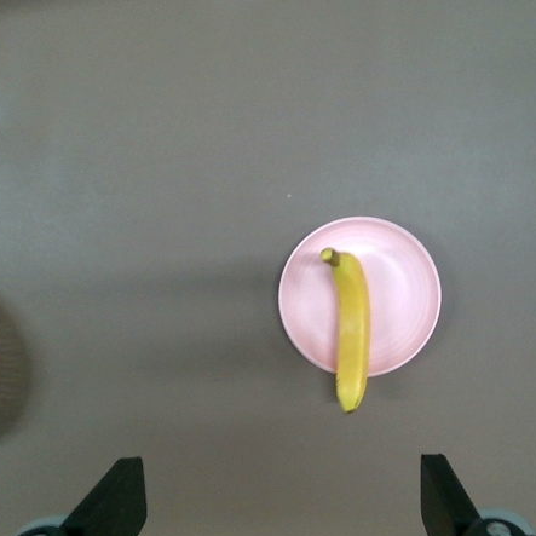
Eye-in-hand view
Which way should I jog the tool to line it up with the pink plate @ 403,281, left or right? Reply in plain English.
In the photo, the pink plate @ 403,281 is found to the right of the gripper.
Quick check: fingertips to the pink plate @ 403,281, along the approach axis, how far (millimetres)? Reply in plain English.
Looking down the gripper's axis, the fingertips are behind the pink plate @ 403,281 by 418 millimetres.
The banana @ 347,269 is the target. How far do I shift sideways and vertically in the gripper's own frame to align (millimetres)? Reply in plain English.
Aligning the claw with the banana @ 347,269 in the gripper's frame takes 53 millimetres to the right and 43 millimetres up.
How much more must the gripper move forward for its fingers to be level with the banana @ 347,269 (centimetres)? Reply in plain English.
The approach-axis offset between the TCP and the banana @ 347,269 is 37.3 centimetres.
